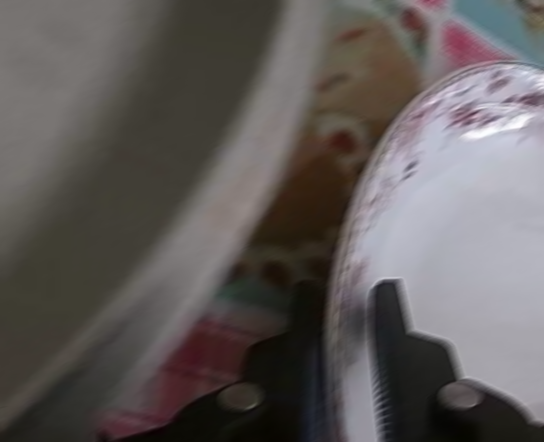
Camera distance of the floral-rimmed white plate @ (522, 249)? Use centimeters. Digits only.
16.5
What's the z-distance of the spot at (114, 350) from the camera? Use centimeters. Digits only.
5.7
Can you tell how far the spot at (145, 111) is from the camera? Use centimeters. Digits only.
8.8
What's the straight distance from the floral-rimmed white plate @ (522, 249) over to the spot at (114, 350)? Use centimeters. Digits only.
15.0
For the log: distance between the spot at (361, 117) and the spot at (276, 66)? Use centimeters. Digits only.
8.5
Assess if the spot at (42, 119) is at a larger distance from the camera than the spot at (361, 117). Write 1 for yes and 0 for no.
0
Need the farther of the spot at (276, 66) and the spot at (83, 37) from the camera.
spot at (83, 37)
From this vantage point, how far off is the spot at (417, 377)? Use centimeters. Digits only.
8.7
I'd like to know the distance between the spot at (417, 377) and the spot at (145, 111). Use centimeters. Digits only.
6.7
